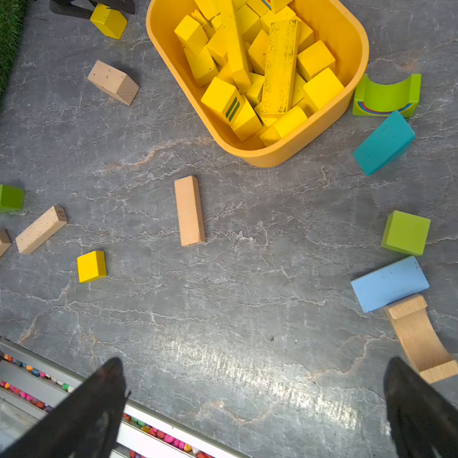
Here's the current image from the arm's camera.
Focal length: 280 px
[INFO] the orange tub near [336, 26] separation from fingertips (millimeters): 300
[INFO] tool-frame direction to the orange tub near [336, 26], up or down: up
